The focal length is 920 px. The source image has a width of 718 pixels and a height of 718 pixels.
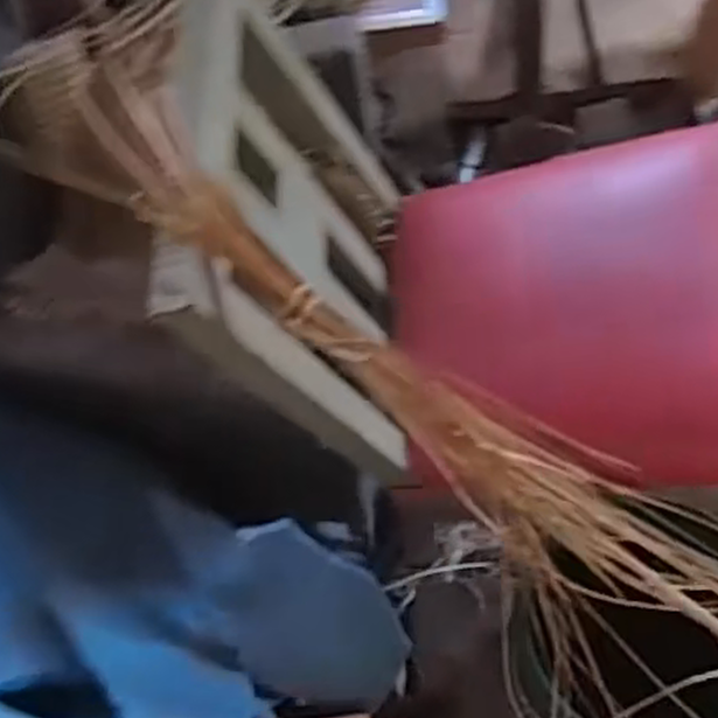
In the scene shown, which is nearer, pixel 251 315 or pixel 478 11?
pixel 251 315

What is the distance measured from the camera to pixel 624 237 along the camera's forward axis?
115.5 cm

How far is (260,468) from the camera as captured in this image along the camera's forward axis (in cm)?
118.8

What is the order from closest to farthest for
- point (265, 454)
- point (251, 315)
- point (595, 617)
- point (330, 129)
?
point (251, 315) → point (595, 617) → point (330, 129) → point (265, 454)

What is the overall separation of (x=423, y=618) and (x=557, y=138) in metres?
0.93

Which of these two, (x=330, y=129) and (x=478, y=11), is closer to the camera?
(x=330, y=129)

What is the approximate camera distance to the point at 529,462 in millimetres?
874

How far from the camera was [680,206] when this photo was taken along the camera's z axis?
3.715 feet

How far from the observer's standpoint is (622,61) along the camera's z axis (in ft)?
5.88

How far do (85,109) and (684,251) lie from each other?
719mm

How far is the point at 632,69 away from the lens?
5.879 ft

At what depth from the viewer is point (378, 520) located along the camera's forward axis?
1.38 meters

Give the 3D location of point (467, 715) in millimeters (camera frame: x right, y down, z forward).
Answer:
(153, 501, 1279)

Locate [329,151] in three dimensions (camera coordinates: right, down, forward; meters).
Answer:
(-0.032, -0.232, 1.034)

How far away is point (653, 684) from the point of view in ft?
3.04

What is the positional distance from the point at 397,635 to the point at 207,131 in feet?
1.84

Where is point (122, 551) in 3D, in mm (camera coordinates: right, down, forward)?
(-253, 206, 979)

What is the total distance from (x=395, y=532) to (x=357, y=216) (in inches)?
20.05

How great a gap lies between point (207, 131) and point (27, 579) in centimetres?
49.6

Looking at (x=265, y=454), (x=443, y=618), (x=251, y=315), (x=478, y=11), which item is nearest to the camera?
(x=251, y=315)

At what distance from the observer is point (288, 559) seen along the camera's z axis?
948 mm

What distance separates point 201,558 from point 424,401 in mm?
340

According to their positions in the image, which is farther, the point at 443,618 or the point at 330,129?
the point at 443,618
